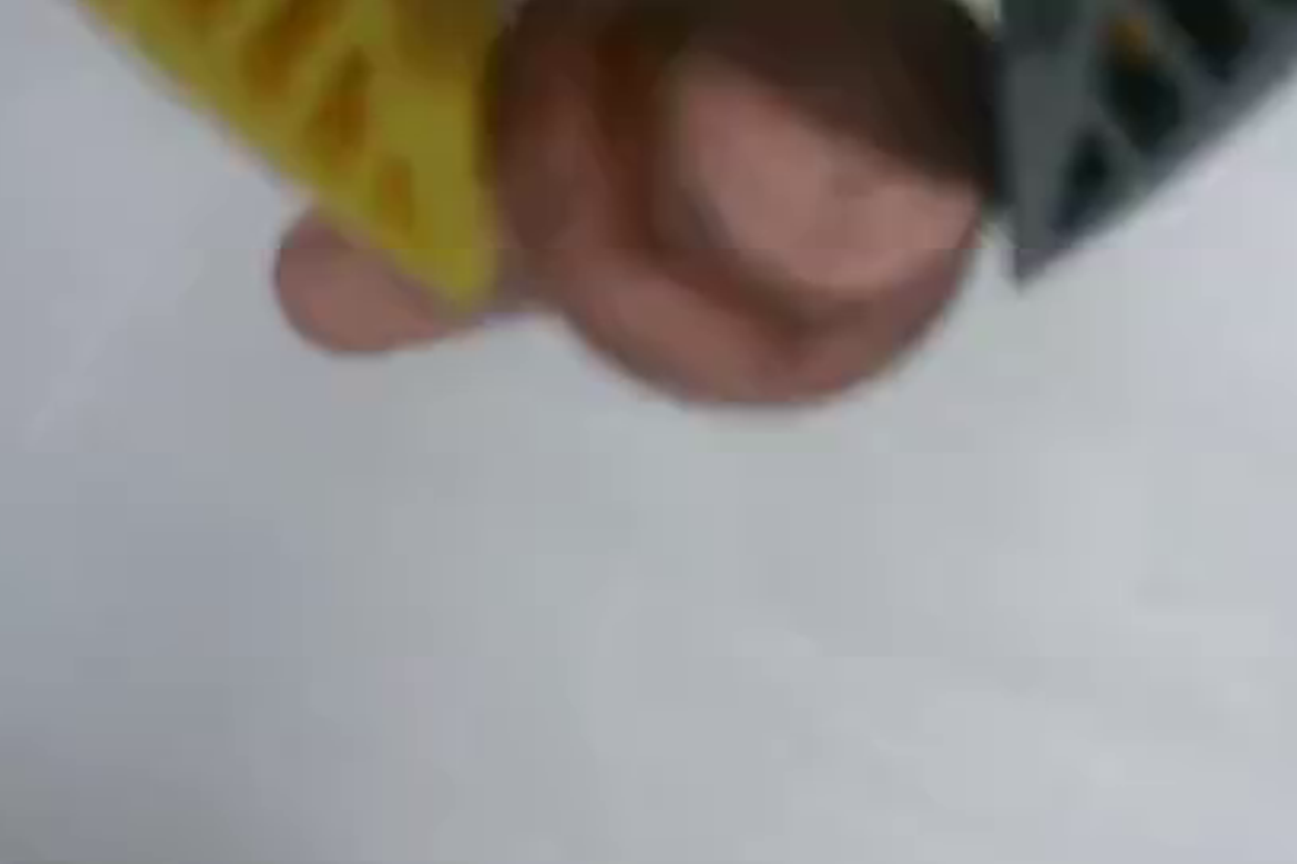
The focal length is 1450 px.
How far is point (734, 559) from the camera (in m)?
0.24
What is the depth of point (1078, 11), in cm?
7.9
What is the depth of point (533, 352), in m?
0.23
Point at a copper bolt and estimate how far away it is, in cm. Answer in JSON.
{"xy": [750, 154], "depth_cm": 8.7}
